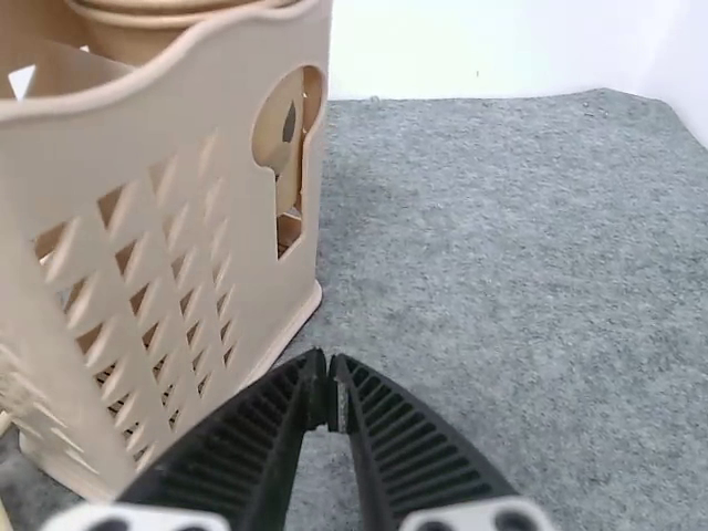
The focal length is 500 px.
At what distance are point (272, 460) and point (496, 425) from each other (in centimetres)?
16.6

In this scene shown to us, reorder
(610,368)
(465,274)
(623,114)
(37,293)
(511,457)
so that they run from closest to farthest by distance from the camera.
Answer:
1. (37,293)
2. (511,457)
3. (610,368)
4. (465,274)
5. (623,114)

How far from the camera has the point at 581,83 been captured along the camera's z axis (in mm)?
527

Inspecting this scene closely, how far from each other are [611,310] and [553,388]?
78 millimetres

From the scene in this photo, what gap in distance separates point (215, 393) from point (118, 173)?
0.119 m

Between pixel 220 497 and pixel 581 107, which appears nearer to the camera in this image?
pixel 220 497

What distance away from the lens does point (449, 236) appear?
1.089 ft

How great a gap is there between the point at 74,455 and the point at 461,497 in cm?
13.3

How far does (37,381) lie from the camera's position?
0.122 m

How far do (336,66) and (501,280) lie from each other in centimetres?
25.7

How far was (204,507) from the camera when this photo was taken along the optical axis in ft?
0.256

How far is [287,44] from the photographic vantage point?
147mm

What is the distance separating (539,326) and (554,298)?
29mm

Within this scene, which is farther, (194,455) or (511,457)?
(511,457)

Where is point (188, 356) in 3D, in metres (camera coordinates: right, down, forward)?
(-0.061, 0.031, 0.171)

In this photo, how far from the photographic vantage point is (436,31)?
0.447m

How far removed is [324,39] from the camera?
0.166 meters

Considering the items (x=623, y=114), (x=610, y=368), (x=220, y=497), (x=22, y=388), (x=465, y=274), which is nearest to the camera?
(x=220, y=497)

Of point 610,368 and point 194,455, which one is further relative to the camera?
point 610,368

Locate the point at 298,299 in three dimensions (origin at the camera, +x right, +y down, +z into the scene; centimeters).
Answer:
(-3.4, 1.7, 25.1)

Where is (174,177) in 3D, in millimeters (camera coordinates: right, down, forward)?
(-48, -22, 126)

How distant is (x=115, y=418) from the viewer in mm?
148

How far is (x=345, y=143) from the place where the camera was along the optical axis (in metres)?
0.406
